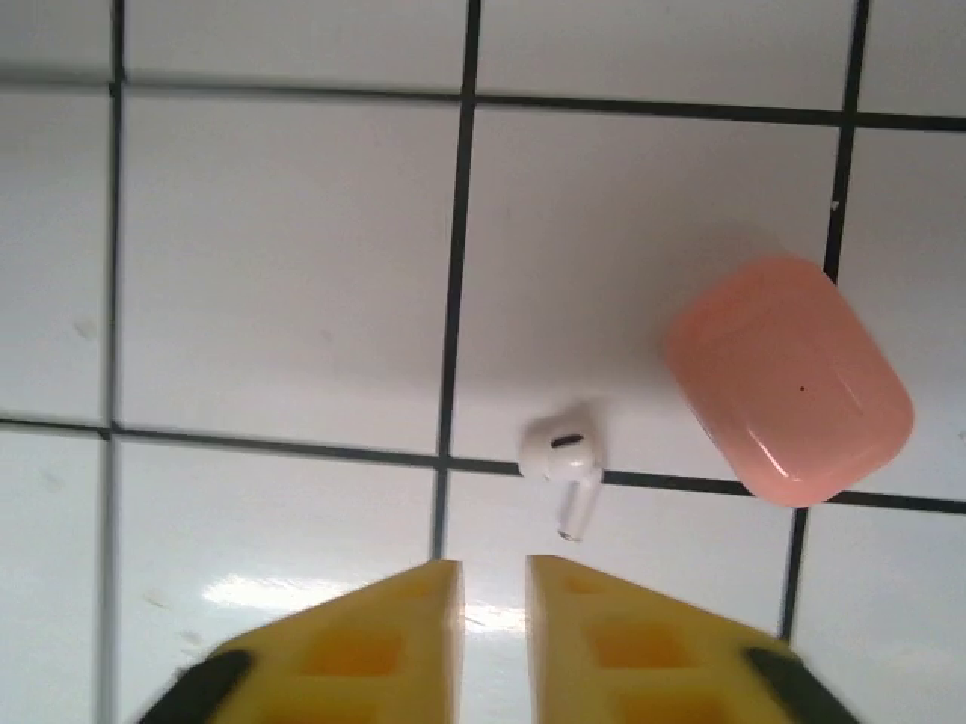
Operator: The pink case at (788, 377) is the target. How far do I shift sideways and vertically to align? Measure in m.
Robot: That's 0.070 metres to the right and 0.008 metres up.
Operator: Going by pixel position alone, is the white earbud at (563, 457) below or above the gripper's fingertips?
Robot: In the image, the white earbud at (563, 457) is above the gripper's fingertips.
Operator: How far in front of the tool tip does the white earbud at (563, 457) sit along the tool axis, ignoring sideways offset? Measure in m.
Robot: Roughly 0.065 metres.
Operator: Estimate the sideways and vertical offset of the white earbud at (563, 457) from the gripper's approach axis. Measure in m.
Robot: The alignment correction needed for the white earbud at (563, 457) in the end effector's frame is 0.020 metres to the right and 0.021 metres down.
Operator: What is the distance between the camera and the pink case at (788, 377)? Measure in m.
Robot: 0.140 metres, roughly.
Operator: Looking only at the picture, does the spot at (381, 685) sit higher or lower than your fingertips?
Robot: In the picture, the spot at (381, 685) appears lower than the fingertips.
